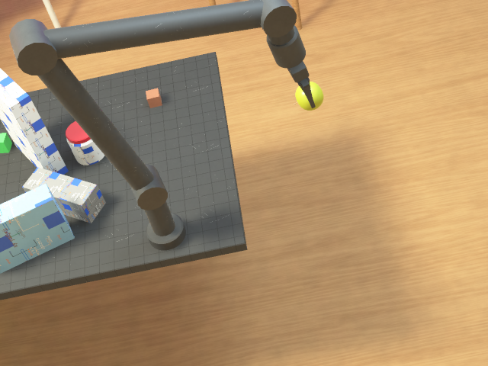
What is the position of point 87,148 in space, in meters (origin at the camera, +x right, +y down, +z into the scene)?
(-0.411, -0.091, 2.059)

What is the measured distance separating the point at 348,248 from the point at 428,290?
29.9 centimetres

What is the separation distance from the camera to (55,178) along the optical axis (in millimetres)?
1998

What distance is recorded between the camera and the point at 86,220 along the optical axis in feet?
6.50

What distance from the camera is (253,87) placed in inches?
125.16

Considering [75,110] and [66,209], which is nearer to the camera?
[75,110]

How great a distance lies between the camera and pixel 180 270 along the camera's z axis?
2.66m

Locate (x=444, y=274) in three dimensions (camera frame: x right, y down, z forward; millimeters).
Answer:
(632, 290, 2477)

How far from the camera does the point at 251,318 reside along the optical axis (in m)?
2.50

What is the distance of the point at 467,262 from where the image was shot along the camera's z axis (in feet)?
8.17

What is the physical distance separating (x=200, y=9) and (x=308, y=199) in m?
1.37

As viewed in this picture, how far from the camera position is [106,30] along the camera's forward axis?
142.4 cm

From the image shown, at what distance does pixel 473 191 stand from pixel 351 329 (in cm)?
66.6

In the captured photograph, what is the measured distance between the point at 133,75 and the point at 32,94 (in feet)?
1.01

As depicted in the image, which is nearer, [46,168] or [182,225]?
[182,225]

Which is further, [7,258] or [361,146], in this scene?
[361,146]

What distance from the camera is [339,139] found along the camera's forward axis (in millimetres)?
2917
